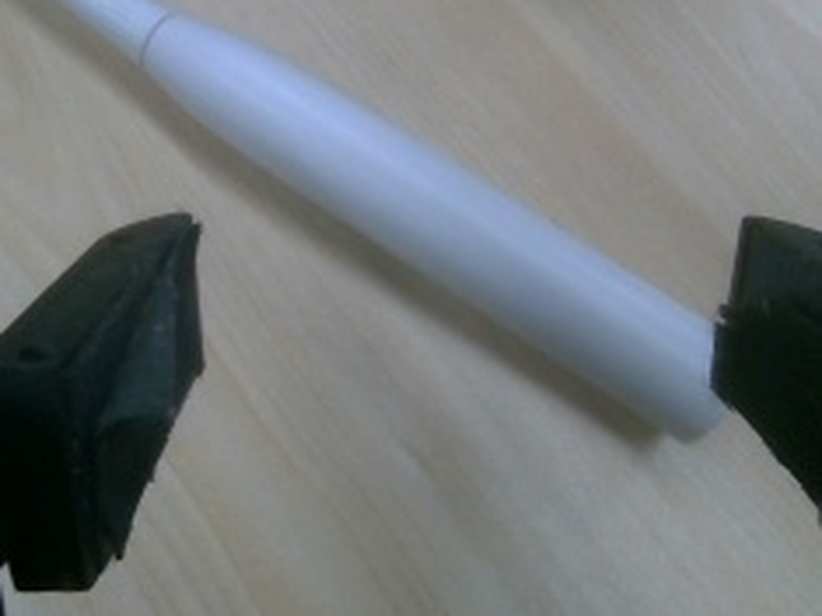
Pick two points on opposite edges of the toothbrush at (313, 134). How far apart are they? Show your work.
Actual size ≈ 2.5 cm
Edge pixels: (283, 184), (340, 92)
Size in the image = √((340 - 283)² + (184 - 92)²) = 108 px
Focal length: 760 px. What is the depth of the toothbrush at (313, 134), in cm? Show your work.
Depth = focal length · actual size / size in the image = 760 · 2.5 / 108 = 17.6 cm
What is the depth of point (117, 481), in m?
0.07
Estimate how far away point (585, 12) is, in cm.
21.4
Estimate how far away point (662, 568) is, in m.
0.16
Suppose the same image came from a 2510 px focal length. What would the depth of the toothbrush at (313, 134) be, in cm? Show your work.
Depth = focal length · actual size / size in the image = 2510 · 2.5 / 108 = 58.1 cm
